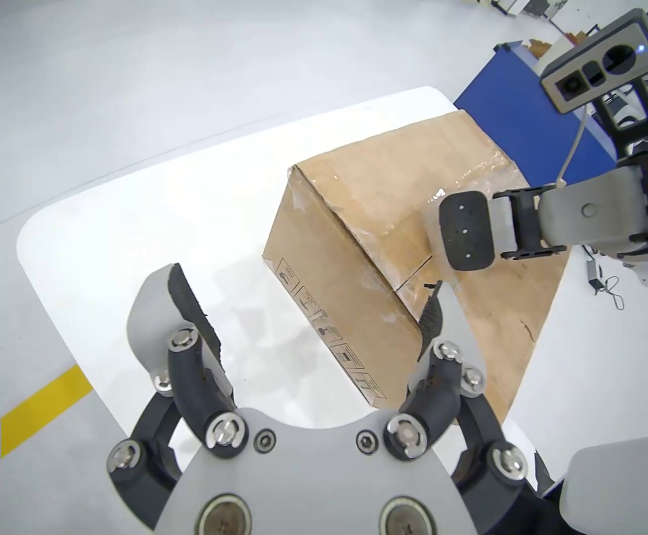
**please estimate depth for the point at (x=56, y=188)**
About 33.4 in.

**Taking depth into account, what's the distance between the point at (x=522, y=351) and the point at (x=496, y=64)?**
About 41.1 in.

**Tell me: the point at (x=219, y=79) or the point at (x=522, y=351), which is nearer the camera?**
The point at (x=522, y=351).

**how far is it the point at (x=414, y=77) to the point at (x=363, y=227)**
About 107.3 in.

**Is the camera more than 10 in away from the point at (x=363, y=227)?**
No.

